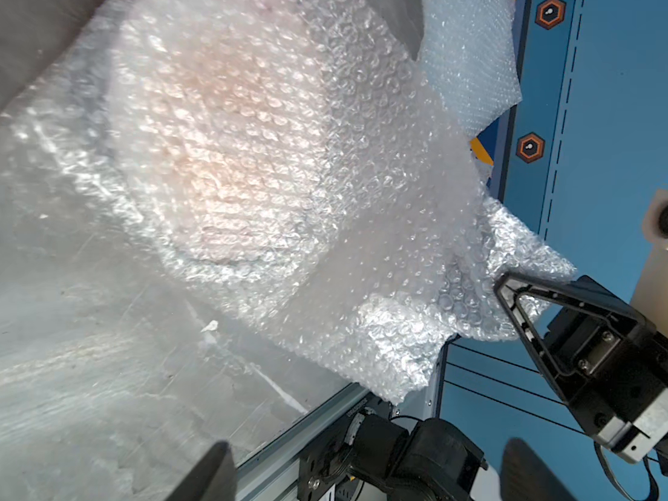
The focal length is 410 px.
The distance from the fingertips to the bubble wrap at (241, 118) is 18 cm.
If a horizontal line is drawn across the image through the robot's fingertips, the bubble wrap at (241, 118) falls above it.
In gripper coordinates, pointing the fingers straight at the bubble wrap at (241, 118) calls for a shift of 7 cm left and 4 cm up.
